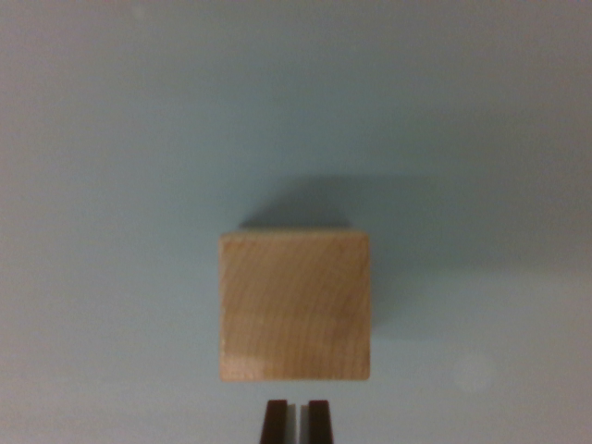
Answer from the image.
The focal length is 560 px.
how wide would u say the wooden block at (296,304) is 4 cm
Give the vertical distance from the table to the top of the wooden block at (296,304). 4 cm
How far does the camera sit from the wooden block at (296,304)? 16 cm
